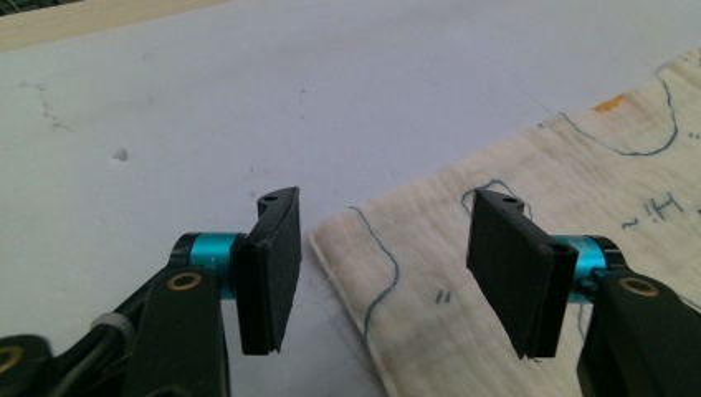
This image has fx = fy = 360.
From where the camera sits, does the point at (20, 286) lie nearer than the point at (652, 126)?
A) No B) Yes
B
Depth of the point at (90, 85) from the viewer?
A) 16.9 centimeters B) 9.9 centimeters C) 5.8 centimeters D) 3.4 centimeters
A
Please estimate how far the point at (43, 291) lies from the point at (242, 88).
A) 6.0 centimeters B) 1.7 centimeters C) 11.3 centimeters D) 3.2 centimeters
C
